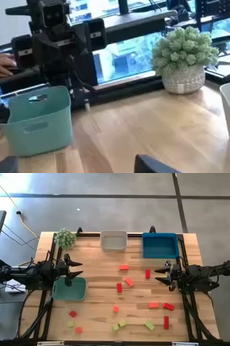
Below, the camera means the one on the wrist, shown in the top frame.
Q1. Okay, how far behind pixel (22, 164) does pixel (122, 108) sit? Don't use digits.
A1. Twenty centimetres

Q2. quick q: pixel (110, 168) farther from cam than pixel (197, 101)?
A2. No

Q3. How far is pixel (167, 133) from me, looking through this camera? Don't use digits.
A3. Fifty-five centimetres

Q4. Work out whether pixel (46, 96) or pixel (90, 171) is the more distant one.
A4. Pixel (46, 96)

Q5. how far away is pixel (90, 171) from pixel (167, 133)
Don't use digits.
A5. Seventeen centimetres

